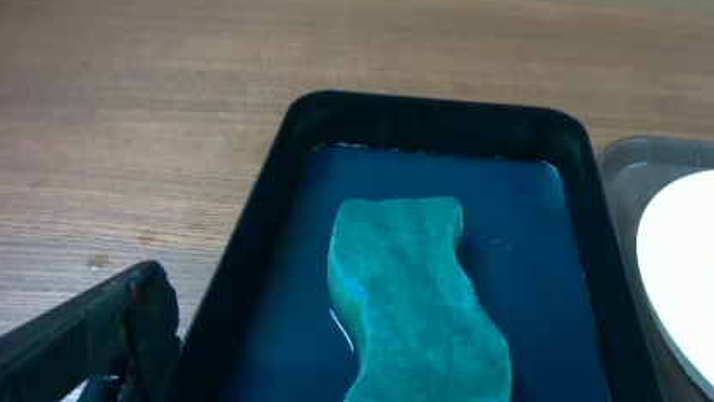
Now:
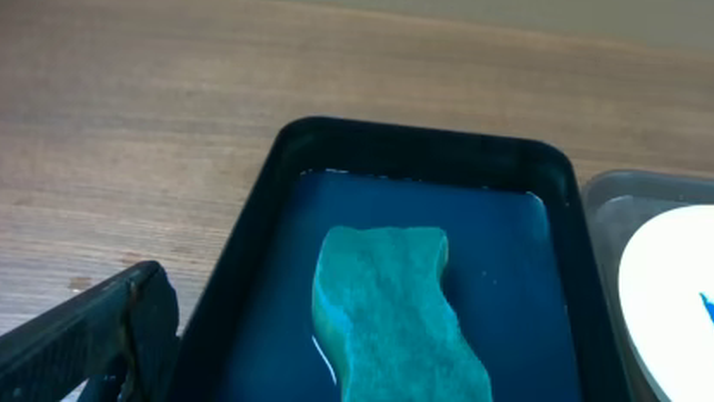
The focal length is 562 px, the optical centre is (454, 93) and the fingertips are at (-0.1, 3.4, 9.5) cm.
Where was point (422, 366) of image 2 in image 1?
[440, 334]
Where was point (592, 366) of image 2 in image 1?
[611, 331]
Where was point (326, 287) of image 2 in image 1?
[341, 259]
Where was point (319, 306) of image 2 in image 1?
[335, 277]
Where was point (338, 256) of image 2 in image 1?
[352, 228]
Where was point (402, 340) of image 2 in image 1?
[419, 310]
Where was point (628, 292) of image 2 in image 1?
[646, 257]
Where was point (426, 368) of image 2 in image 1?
[444, 336]
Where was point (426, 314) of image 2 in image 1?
[442, 283]
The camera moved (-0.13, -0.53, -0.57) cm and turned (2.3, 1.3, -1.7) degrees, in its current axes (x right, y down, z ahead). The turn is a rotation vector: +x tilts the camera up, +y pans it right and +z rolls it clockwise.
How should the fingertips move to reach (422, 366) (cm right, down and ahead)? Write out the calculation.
Match in image 1: (440, 334)
Lens distortion: small
Corrected for the turn = (440, 334) rotated by (-2.3, -1.3, 1.7) degrees = (419, 361)
Shift in y = 361 - 366 = -5 px, too small to triangulate
Estimated depth ≈ 23.5 cm
Right of the camera = (x - centre x) · depth / focal length = (422 - 454) · 23.5 / 562 = -1.3 cm
Down from the camera = (y - centre y) · depth / focal length = (366 - 93) · 23.5 / 562 = 11.4 cm
From the fingertips = (right, down, depth) - fingertips = (-1.3, 11.4, 23.5) - (-0.1, 3.4, 9.5) = (-1.2, 8.0, 14.0) cm
Between the fingers? no
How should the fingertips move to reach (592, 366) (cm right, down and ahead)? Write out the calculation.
Match in image 1: (611, 331)
Lens distortion: small
Corrected for the turn = (611, 331) rotated by (-2.3, -1.3, 1.7) degrees = (593, 361)
Shift in y = 361 - 366 = -5 px, too small to triangulate
Estimated depth ≈ 26.6 cm
Right of the camera ≈ 6.6 cm
Down from the camera ≈ 13.1 cm
From the fingertips = (right, down, depth) - fingertips = (6.6, 13.1, 26.6) - (-0.1, 3.4, 9.5) = (6.7, 9.7, 17.1) cm
Between the fingers? no
